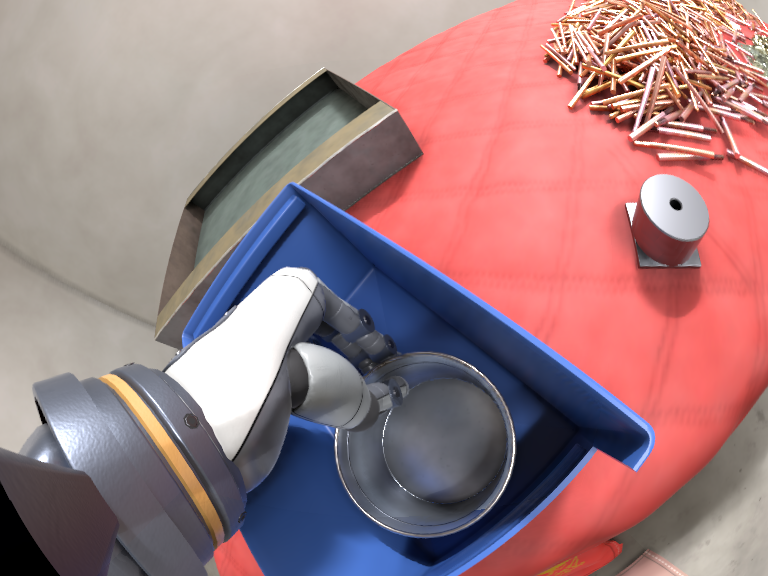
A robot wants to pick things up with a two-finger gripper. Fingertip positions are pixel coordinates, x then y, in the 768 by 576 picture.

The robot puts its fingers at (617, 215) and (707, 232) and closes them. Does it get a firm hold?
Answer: Yes

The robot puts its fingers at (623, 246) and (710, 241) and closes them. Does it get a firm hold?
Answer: Yes

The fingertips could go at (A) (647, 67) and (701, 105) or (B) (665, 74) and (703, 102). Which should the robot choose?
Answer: A

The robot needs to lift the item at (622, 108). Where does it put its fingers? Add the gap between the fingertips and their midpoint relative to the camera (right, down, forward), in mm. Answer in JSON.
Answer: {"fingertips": [[646, 68], [688, 96]], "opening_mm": 66, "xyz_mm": [302, -221, 144]}

